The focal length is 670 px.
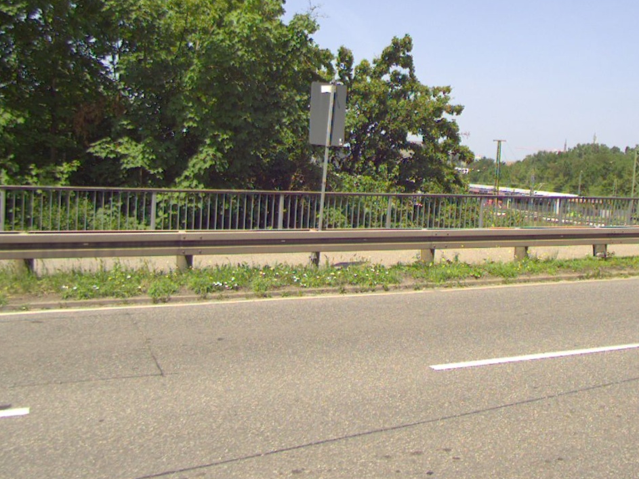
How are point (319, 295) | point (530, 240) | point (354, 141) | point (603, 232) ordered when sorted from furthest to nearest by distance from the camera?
point (354, 141), point (603, 232), point (530, 240), point (319, 295)

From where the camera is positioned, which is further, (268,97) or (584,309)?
(268,97)

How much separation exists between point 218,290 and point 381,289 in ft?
7.39

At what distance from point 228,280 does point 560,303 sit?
4332mm

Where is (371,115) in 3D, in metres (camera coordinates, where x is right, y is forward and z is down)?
(1.32, 16.73, -3.02)

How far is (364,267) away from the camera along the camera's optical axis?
9.89 metres

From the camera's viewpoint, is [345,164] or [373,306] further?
[345,164]

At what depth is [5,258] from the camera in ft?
32.3

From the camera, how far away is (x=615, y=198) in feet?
54.0

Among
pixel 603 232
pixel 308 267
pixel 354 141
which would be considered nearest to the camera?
pixel 308 267

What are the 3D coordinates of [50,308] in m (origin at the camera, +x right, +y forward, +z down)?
(-3.04, 7.72, 0.74)

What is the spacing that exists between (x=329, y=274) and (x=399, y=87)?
10.8 meters

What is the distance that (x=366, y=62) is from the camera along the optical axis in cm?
1851

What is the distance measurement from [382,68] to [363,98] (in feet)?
4.11

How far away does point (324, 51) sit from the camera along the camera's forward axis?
14.1 m

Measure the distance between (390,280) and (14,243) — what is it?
501 cm

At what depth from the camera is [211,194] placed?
13141 millimetres

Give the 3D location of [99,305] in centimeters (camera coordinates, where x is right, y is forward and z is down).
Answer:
(-255, 791, 72)

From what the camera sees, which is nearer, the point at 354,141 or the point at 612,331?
the point at 612,331

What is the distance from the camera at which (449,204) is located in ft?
55.2

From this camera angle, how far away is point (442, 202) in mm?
16756

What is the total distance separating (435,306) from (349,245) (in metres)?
2.17

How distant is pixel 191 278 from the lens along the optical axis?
8.71 meters
